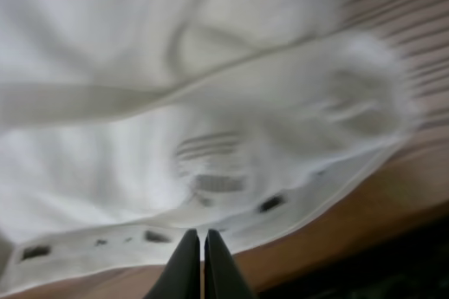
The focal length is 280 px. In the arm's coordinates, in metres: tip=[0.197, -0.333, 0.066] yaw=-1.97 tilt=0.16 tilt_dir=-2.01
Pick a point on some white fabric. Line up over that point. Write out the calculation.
White fabric: at (147, 113)
Where the gripper would land: (194, 195)
Offset right in the image ≈ -0.017 m
Offset up in the image ≈ 0.033 m
Image right, in the arm's axes = (cos(yaw), sin(yaw)) = (cos(-1.97), sin(-1.97)) = (-0.389, -0.921)
Image up, in the arm's axes = (-sin(yaw), cos(yaw)) = (0.921, -0.389)
Move = offset right · image right + offset up · image up = -0.017 · (-0.389, -0.921) + 0.033 · (0.921, -0.389) = (0.037, 0.003) m
Goal = tip + move = (0.197, -0.333) + (0.037, 0.003) = (0.234, -0.330) m
Length of the move = √(0.037² + 0.003²) = 0.037 m
Already lined up (within 0.02 m)? 0.037 ≥ 0.02, so no
